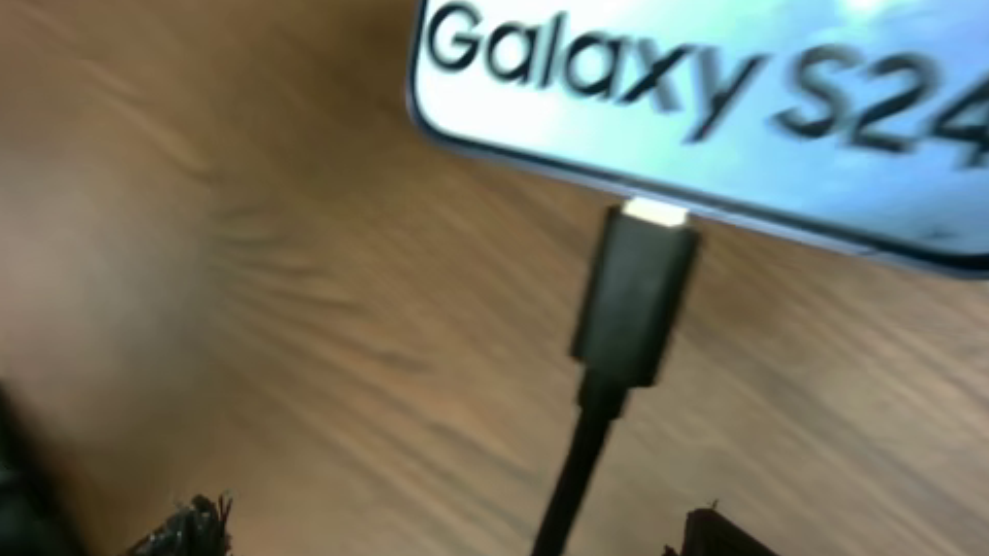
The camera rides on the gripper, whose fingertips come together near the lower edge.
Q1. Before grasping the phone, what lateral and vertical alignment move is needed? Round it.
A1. Just 3 cm right and 6 cm up.

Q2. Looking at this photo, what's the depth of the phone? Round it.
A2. 6 cm, roughly.

